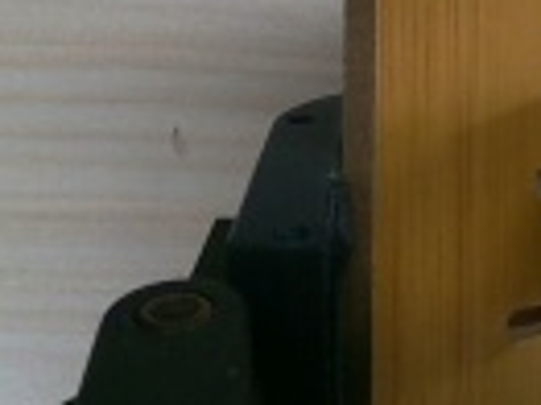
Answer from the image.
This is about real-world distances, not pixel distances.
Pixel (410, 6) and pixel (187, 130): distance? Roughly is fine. 10 cm
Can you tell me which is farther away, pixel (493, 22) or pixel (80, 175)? pixel (80, 175)
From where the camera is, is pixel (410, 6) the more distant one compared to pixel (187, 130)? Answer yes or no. no
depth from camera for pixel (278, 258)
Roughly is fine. 7 cm
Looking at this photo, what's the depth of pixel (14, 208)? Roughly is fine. 17 cm
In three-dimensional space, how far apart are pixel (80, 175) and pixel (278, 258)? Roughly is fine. 10 cm
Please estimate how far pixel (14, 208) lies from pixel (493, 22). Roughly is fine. 11 cm
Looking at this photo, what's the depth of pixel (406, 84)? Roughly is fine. 8 cm
